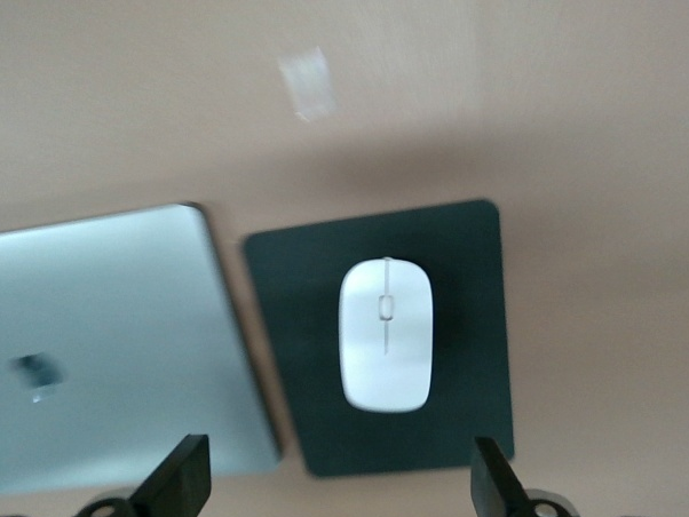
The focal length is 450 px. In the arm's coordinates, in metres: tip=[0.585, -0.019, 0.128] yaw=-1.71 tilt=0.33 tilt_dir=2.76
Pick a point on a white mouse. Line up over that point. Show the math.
White mouse: at (385, 308)
Where the gripper would land: (368, 300)
Gap right in the picture: about 0.010 m
Gap up in the picture: about -0.005 m
Picture right, in the arm's axes = (cos(yaw), sin(yaw)) = (cos(-1.71), sin(-1.71)) = (-0.139, -0.990)
Picture up, in the arm's axes = (-sin(yaw), cos(yaw)) = (0.990, -0.139)
Move = gap right * picture right + gap up * picture up = 0.010 * (-0.139, -0.990) + (-0.005) * (0.990, -0.139) = (-0.006, -0.009) m
Goal = tip + move = (0.585, -0.019) + (-0.006, -0.009) = (0.579, -0.028) m
Length of the move = sqrt((-0.006)^2 + (-0.009)^2) = 0.011 m
Lined up before the move (within 0.02 m)? 0.011 < 0.02, so yes
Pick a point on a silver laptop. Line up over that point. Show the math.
Silver laptop: at (123, 355)
Where the gripper would land: (368, 300)
Gap right in the picture: about -0.174 m
Gap up in the picture: about -0.046 m
Picture right, in the arm's axes = (cos(yaw), sin(yaw)) = (cos(-1.71), sin(-1.71)) = (-0.139, -0.990)
Picture up, in the arm's axes = (-sin(yaw), cos(yaw)) = (0.990, -0.139)
Move = gap right * picture right + gap up * picture up = -0.174 * (-0.139, -0.990) + (-0.046) * (0.990, -0.139) = (-0.021, 0.179) m
Goal = tip + move = (0.585, -0.019) + (-0.021, 0.179) = (0.564, 0.160) m
Length of the move = sqrt((-0.021)^2 + 0.179^2) = 0.180 m
Lined up before the move (within 0.02 m)? 0.180 >= 0.02, so no
